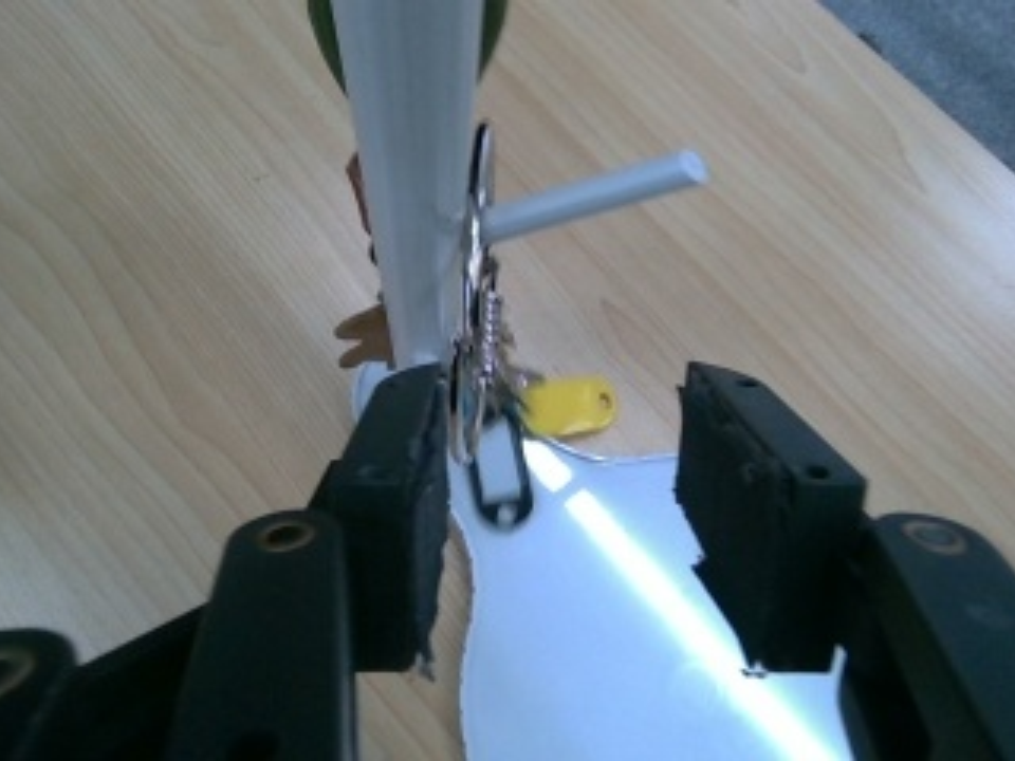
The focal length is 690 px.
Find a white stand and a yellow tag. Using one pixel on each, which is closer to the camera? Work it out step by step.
White stand: pixel (410, 175), depth ≈ 11.7 cm
Yellow tag: pixel (569, 407), depth ≈ 27.3 cm
Depths: 11.7 < 27.3
Closer to the camera: white stand
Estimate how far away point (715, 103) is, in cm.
33.6
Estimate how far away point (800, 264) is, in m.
0.312
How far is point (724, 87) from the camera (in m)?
0.339
